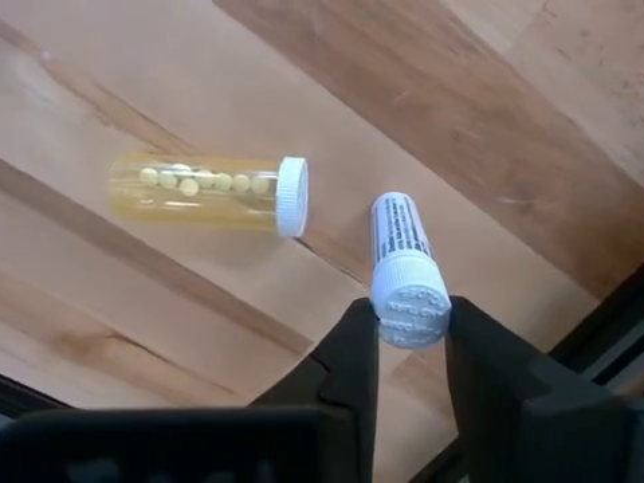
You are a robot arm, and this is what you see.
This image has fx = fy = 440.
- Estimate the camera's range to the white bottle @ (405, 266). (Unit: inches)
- 4.1 inches, roughly.
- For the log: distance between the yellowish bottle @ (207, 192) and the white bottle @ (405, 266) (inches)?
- Looks like 3.5 inches.
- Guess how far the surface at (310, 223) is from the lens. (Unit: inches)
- I'd estimate 6.5 inches.
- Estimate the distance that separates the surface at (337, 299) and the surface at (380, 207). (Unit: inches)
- ~1.9 inches
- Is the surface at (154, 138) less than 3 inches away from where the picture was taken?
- No.
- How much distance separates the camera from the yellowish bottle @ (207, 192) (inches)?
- It's 6.4 inches away.
